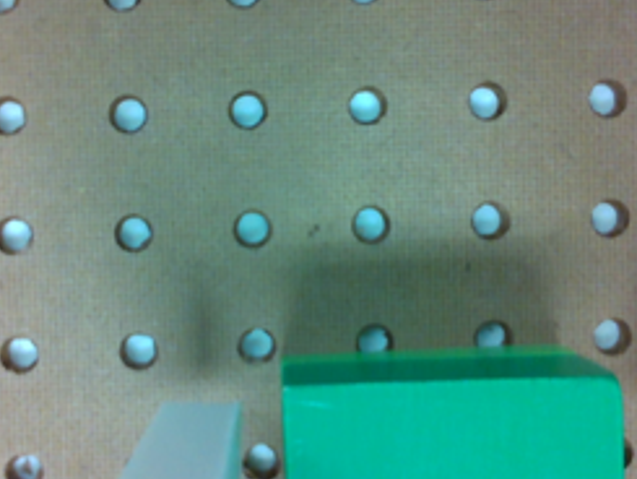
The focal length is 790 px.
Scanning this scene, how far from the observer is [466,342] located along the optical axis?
17.0 centimetres

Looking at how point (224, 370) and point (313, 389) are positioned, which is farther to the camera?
point (224, 370)

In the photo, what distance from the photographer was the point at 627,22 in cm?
16.7

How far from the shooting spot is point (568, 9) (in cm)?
16.7

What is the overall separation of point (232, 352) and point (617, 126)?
0.304ft

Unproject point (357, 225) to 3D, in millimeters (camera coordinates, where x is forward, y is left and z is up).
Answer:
(170, -8, 3)

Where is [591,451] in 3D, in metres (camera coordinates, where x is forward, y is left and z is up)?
(0.061, -0.020, -0.016)

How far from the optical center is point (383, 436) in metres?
0.134

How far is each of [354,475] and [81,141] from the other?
0.086 metres

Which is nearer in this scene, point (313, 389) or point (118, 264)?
point (313, 389)

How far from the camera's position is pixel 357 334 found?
0.169m

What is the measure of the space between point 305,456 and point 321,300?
0.134 ft

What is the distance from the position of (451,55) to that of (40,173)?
0.088m

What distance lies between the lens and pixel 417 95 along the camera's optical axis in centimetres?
16.6

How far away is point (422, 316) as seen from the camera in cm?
16.9

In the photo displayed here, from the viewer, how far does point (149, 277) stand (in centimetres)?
16.5

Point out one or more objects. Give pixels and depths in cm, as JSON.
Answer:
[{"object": "green block", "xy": [451, 443], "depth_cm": 13.4}]

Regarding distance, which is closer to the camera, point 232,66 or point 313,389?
point 313,389
